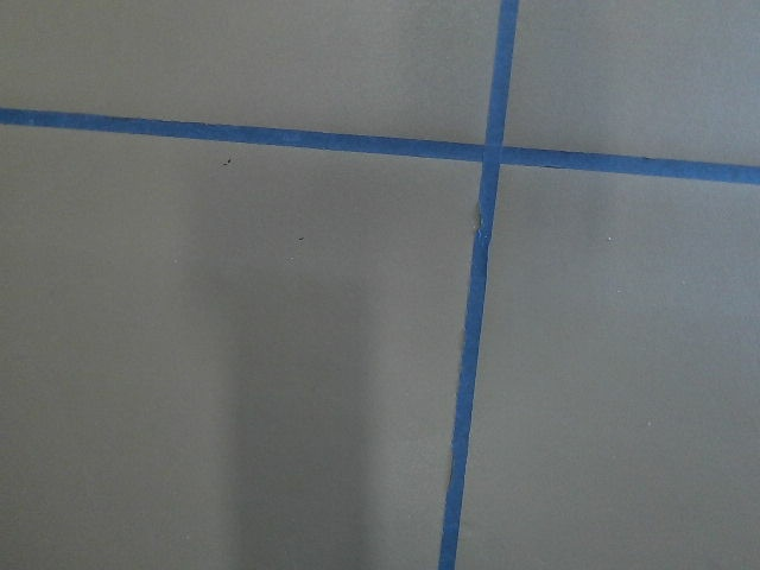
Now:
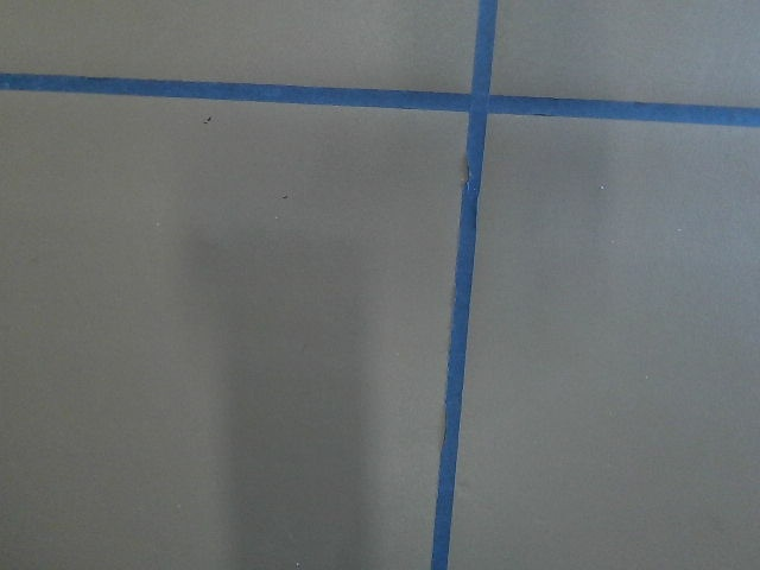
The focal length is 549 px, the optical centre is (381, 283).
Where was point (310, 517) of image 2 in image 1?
[316, 552]
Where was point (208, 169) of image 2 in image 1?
[226, 209]
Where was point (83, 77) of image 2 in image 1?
[107, 117]
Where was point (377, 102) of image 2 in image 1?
[393, 150]
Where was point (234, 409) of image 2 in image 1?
[244, 443]
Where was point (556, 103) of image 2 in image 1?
[567, 157]
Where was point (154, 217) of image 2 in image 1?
[172, 254]
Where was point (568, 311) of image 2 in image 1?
[574, 357]
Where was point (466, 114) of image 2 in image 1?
[479, 164]
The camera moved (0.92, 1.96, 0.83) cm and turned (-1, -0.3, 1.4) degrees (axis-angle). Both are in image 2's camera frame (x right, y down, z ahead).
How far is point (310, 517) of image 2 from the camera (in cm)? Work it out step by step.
Match in image 1: (316, 552)
Lens distortion: small
Corrected for the turn = (316, 552) rotated by (1, 0.3, -1.4) degrees = (326, 542)
Shift in y = 542 - 517 = 25 px
Pixels from centre = 542 - 283 = 259 px
Depth = (focal length * move down - pixels from centre * move ahead) / shift = (549 * 1.96 - 259 * 0.83) / 25 = (1076.04 - 214.97) / 25 = 861.07 / 25 = 34.4 cm
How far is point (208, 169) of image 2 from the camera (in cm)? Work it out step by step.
Match in image 1: (226, 209)
Lens distortion: small
Corrected for the turn = (226, 209) rotated by (1, 0.3, -1.4) degrees = (227, 203)
Shift in y = 203 - 169 = 34 px
Pixels from centre = 203 - 283 = -80 px
Depth = (focal length * move down - pixels from centre * move ahead) / shift = (549 * 1.96 - (-80) * 0.83) / 34 = (1076.04 - (-66.4)) / 34 = 1142.44 / 34 = 33.6 cm
